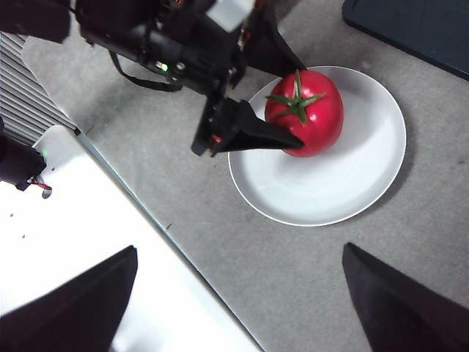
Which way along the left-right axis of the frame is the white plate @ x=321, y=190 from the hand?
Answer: right
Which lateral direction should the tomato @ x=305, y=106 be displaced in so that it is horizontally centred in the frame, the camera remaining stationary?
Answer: left
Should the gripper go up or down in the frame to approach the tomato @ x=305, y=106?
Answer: up
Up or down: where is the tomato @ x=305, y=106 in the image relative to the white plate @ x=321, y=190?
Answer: up
